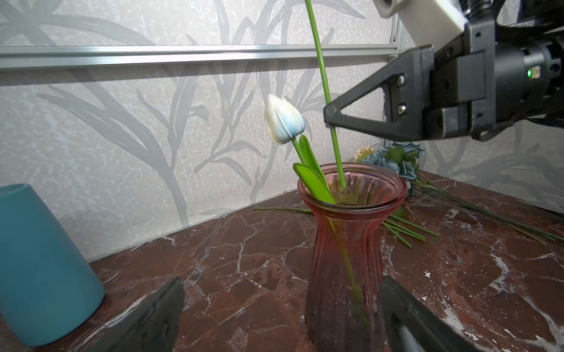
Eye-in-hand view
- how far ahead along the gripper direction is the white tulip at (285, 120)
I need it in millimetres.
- 115 millimetres or so.
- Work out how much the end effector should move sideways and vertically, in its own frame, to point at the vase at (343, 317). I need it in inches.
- Aligning the claw with the vase at (343, 317) in the gripper frame takes 2.7 inches to the right and 5.3 inches down.
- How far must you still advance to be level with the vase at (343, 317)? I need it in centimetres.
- 6.2 centimetres forward.
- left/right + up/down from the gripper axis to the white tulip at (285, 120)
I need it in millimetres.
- It's 4 millimetres to the right and 49 millimetres up.
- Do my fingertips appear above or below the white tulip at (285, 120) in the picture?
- The fingertips appear below the white tulip at (285, 120) in the picture.
